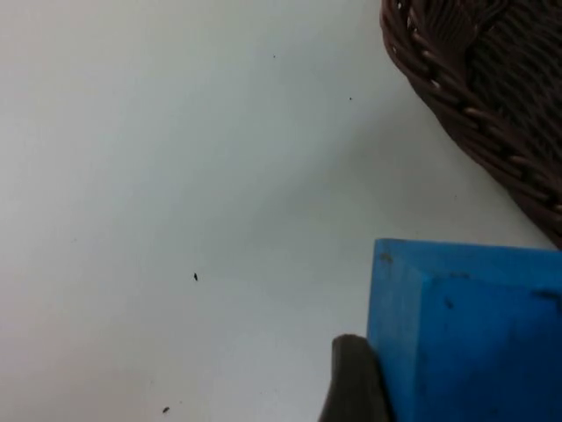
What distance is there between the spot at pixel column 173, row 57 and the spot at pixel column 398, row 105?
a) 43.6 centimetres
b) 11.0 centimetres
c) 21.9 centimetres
b)
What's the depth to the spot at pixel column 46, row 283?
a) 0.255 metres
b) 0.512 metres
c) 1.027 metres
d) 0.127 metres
a)
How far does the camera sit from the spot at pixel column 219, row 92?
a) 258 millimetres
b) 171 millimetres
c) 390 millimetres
a)
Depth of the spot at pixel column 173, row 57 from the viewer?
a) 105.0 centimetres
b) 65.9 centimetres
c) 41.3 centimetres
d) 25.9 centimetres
d)
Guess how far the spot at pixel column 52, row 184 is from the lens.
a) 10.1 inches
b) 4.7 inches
a)
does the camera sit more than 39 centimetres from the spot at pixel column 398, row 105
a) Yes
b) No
b)
